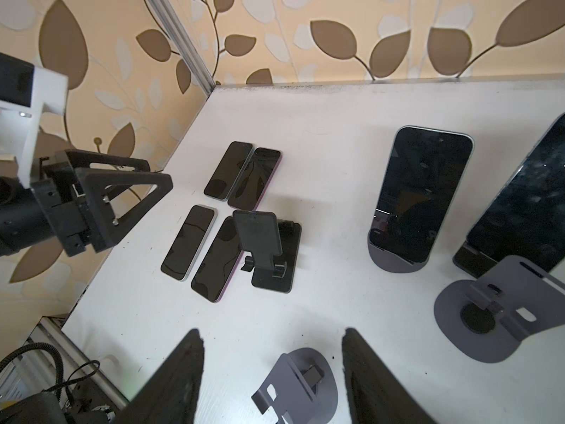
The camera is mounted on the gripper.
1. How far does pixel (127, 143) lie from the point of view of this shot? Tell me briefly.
Around 22.9 inches.
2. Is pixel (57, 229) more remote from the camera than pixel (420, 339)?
nope
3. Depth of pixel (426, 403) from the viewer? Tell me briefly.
Its depth is about 11.3 inches.
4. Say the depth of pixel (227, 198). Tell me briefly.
Maybe 20.2 inches.
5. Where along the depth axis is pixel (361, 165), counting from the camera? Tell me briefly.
17.9 inches.
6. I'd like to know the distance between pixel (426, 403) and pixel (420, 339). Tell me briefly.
Close to 2.5 inches.
